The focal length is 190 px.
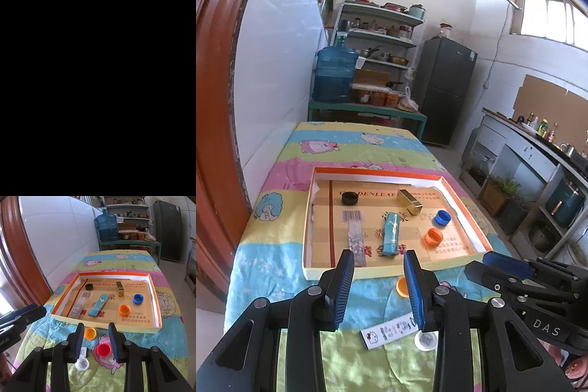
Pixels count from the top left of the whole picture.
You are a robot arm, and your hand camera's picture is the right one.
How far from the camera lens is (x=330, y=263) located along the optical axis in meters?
0.229

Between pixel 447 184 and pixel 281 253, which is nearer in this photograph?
pixel 281 253

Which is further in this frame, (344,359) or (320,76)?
(320,76)

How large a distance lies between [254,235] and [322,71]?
111.0 cm

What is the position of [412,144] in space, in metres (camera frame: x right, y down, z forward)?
(0.079, -0.194, 0.686)

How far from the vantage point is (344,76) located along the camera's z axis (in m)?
0.987

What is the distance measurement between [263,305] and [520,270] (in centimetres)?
20.3

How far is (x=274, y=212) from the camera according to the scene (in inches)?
10.66

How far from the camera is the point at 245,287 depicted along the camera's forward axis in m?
0.158

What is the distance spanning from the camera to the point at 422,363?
5.76 inches

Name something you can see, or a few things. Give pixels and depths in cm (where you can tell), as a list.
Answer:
- blue cap (443, 217): 35.8 cm
- black cap (349, 198): 32.7 cm
- patterned strip (356, 241): 24.6 cm
- blue water jug (333, 74)
- counter (543, 157)
- orange cap (432, 238): 31.5 cm

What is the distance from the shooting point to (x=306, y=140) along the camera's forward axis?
52.2 centimetres

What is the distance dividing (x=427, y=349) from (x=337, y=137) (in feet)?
2.009

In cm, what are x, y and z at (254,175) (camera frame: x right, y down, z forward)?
(-25.3, -4.3, 27.5)

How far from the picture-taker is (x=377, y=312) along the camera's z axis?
0.193 metres

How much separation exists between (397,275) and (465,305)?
0.184m

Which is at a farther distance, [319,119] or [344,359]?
[319,119]

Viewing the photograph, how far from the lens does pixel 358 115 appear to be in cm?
183.9
